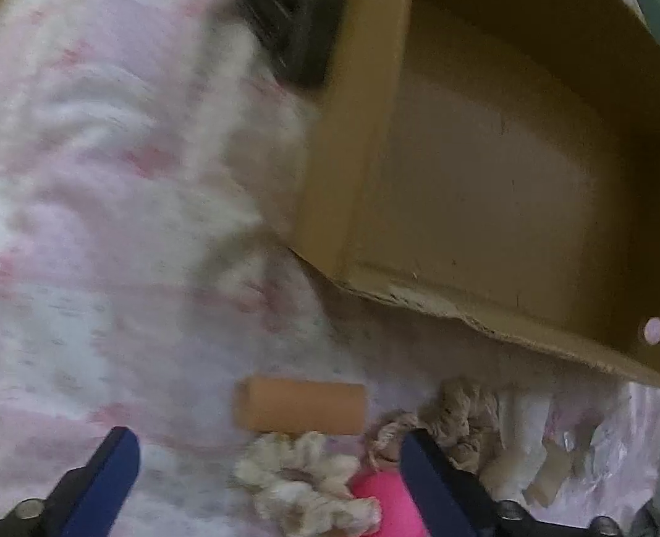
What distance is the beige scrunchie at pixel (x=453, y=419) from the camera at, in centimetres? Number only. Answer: 17
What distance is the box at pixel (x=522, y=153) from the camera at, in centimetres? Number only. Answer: 22
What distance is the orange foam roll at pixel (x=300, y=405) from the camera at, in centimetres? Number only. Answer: 15
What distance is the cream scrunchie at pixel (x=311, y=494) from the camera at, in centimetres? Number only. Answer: 13
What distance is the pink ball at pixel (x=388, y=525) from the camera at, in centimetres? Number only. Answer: 13
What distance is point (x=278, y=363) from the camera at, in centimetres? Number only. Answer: 16
